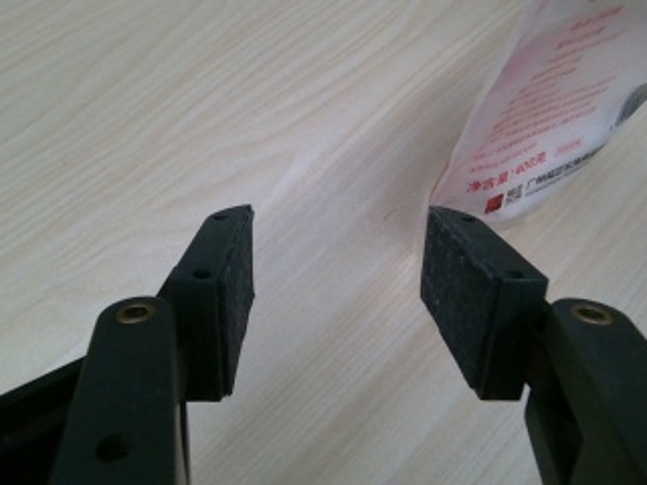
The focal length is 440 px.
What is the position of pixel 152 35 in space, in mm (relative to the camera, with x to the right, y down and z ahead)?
(-104, -126, 262)

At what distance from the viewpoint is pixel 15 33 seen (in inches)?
10.37

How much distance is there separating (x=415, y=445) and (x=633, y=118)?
0.203 meters

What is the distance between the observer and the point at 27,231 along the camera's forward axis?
20.2 centimetres

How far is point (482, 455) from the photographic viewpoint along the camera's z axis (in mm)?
162

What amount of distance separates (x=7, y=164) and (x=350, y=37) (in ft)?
0.660

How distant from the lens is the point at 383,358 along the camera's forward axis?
6.98 inches

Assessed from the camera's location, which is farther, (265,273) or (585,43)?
(265,273)

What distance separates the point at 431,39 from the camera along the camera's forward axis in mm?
261

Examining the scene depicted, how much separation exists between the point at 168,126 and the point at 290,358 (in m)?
0.140

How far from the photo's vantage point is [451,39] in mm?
261

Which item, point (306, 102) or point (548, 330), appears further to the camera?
point (306, 102)

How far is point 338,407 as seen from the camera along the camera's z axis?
16.9cm

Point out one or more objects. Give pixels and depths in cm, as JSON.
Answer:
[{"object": "refill pouch", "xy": [557, 112], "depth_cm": 15.5}]

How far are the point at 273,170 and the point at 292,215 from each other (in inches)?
1.08

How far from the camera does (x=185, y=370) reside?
0.074m

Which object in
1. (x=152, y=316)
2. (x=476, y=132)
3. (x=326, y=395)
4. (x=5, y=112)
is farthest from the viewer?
(x=5, y=112)

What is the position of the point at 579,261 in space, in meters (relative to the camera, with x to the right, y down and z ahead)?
(0.113, 0.008, 0.197)
